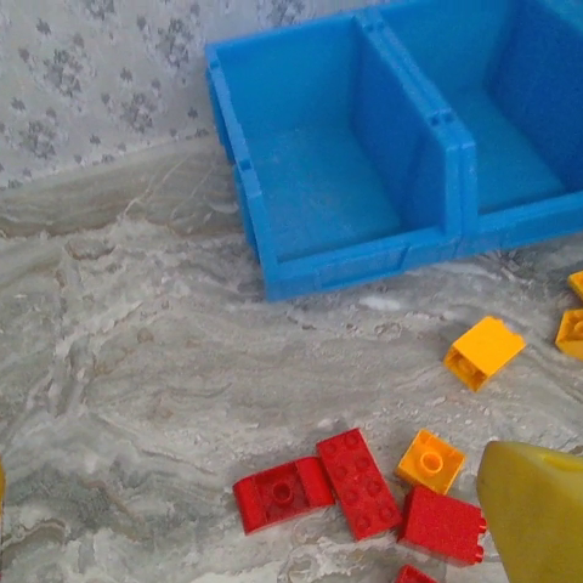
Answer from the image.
is the red lego at (372,510) less than 2 centimeters across
Answer: No.
Does the blue bin at (401,136) need to be pushed right or left to be horizontally centred in the photo?
Answer: Left.
Express, in the camera's frame, the shift needed to bring the red lego at (372,510) to the location of the blue bin at (401,136): left/right, up/down, forward/back. Measure in centimeters.
Answer: Right by 5.4 centimeters / up by 26.7 centimeters / forward by 10.1 centimeters.
